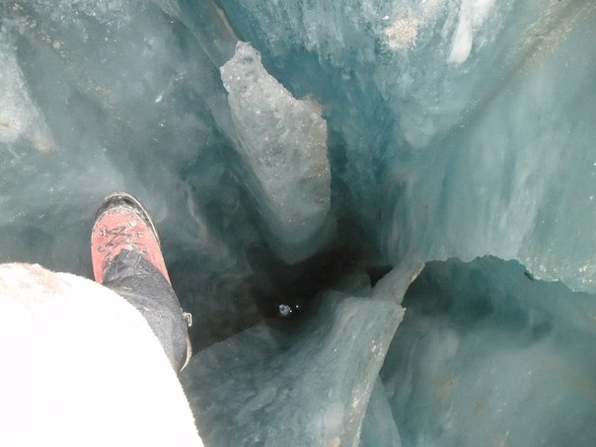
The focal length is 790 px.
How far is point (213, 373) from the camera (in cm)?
134.9
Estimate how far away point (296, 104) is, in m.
1.143
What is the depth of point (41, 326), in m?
0.785
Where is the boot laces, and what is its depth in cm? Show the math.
Pixel: (120, 240)
Edges: (98, 247), (142, 234)
Span in pixels = sqrt((142 - 98)**2 + (247 - 234)**2) = 46 px
Actual span ~ 7.5 cm
Distance from the camera = focal length * actual span / span in pixels = 790 * 7.5 / 46 = 128.8 cm
